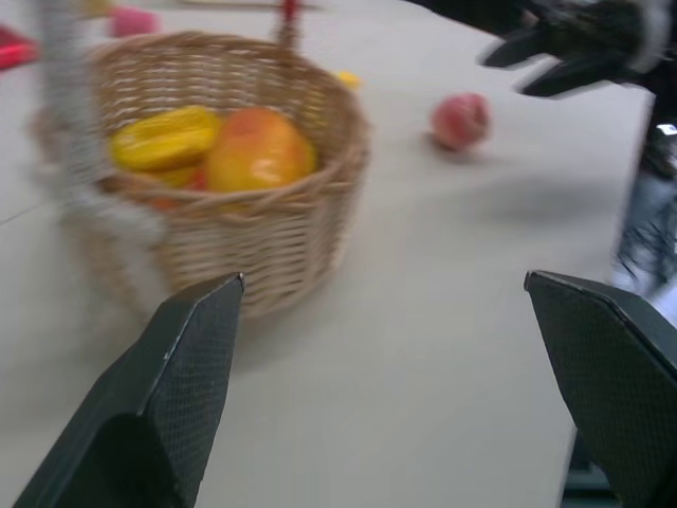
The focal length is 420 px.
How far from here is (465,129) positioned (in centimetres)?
40.2

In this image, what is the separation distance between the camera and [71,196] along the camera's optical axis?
166mm

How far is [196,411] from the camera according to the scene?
0.070 metres

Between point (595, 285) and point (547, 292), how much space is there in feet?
0.042

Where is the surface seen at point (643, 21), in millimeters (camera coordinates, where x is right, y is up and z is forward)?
(200, 154, 275)

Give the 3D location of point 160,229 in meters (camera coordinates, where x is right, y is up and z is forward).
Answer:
(-0.075, 0.011, 0.174)

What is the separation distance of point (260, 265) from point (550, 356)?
146 millimetres

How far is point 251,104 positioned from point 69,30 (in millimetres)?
209

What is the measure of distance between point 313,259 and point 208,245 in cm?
6.3

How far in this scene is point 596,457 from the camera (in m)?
0.075

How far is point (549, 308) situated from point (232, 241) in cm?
13.9

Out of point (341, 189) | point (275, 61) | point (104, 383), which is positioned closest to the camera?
point (104, 383)

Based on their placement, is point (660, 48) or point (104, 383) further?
point (660, 48)

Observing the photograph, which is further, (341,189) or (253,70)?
(253,70)

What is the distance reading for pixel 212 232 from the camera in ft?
0.604

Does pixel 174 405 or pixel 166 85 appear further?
pixel 166 85

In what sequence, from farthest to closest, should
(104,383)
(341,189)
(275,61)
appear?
(275,61)
(341,189)
(104,383)

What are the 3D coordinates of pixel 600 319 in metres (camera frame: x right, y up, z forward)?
(0.045, -0.011, 0.073)

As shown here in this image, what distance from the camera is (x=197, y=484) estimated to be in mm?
69

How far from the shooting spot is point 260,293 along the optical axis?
0.739ft

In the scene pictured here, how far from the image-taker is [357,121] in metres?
0.264

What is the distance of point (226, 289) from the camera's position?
0.298ft
